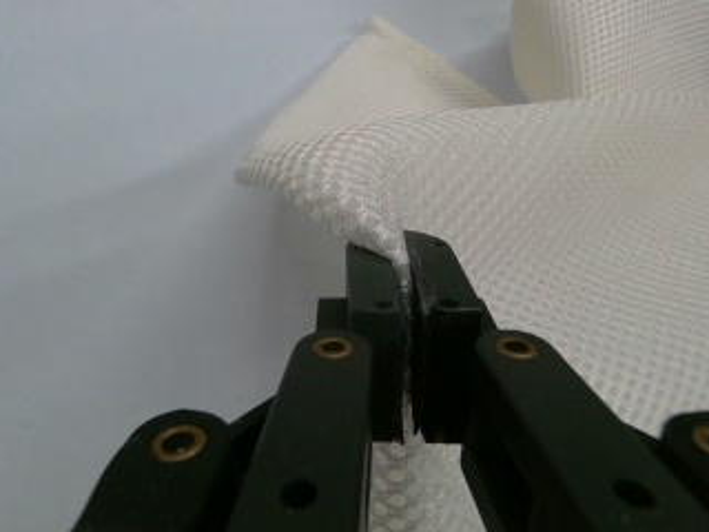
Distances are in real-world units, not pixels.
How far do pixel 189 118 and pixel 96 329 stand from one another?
116 millimetres

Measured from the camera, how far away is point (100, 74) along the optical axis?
236mm

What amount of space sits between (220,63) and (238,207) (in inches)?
3.77

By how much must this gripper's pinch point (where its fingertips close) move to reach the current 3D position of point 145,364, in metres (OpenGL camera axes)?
(-0.088, -0.036, -0.071)

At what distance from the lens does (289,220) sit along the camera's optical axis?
0.234 m

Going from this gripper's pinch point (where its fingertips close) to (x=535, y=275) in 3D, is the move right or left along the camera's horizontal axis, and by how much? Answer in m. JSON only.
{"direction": "right", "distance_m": 0.057}

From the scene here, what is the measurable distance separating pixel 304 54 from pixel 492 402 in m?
0.275

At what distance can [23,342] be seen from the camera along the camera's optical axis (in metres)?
0.174

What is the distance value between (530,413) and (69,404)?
0.167 meters

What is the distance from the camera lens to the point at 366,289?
0.092 m

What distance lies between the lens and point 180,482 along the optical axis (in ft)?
0.181

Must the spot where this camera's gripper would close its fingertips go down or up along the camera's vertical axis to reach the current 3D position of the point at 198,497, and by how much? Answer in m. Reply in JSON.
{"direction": "down", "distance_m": 0.024}

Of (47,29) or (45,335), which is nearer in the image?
(45,335)

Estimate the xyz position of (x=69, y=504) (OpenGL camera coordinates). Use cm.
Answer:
(-9.4, -7.9, -15.6)

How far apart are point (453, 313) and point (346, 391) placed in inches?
0.99

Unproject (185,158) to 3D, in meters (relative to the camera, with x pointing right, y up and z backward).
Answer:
(-0.082, 0.052, -0.231)

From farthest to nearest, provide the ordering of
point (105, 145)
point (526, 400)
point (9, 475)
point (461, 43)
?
1. point (461, 43)
2. point (105, 145)
3. point (9, 475)
4. point (526, 400)

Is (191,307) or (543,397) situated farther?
(191,307)

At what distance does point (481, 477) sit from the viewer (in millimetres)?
77

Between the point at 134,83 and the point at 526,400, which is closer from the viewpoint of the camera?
the point at 526,400

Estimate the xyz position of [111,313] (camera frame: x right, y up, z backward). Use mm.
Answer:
(-96, -19, -187)

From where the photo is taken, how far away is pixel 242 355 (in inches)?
7.75

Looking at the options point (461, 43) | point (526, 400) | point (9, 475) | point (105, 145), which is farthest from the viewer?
point (461, 43)

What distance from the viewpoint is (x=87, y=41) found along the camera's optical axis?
0.794 ft

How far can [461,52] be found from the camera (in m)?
0.358

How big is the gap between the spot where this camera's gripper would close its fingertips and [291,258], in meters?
0.120

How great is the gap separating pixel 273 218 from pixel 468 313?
0.163m
